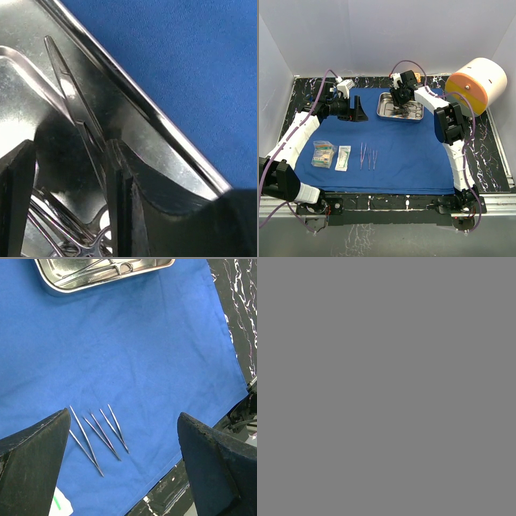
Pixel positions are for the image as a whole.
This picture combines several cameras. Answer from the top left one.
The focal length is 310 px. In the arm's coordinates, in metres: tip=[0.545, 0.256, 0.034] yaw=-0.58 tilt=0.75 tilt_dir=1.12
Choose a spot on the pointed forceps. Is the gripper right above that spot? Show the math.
Pointed forceps: at (70, 95)
Going straight down, the gripper lands at: (72, 140)
Gap right in the picture ≈ -0.001 m
Gap up in the picture ≈ 0.023 m
Picture right, in the arm's axes = (cos(yaw), sin(yaw)) = (cos(-0.58), sin(-0.58)) = (0.836, -0.548)
Picture up, in the arm's axes = (-sin(yaw), cos(yaw)) = (0.548, 0.836)
Move = gap right · picture right + gap up · picture up = -0.001 · (0.836, -0.548) + 0.023 · (0.548, 0.836) = (0.012, 0.020) m
Target = tip + move = (0.545, 0.256) + (0.012, 0.020) = (0.557, 0.276) m
Length of the move = √(0.012² + 0.020²) = 0.023 m
Lined up (within 0.02 m)? 0.023 ≥ 0.02, so no
